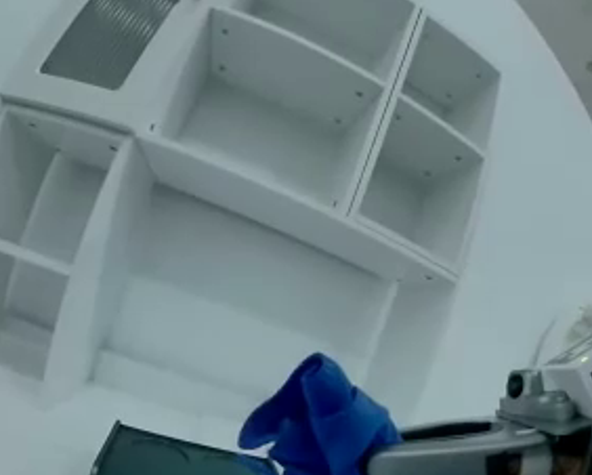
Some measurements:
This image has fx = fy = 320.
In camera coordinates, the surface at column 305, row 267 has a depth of 33 in.
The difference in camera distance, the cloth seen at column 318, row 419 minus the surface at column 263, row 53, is -22 in.
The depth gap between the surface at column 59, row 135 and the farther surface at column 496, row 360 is 14 in.
